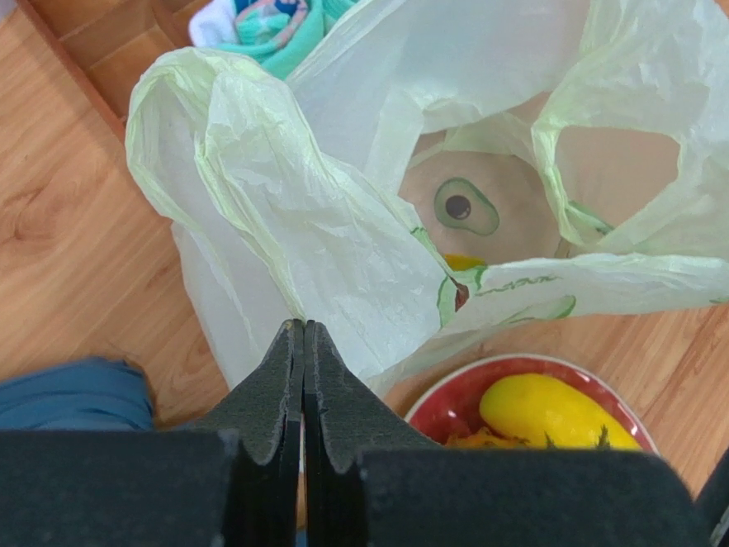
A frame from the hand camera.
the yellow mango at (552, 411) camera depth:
0.40 metres.
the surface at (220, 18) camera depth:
0.37 metres.
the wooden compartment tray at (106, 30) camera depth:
0.42 metres.
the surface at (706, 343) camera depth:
0.49 metres.
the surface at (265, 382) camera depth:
0.10 metres.
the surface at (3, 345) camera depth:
0.38 metres.
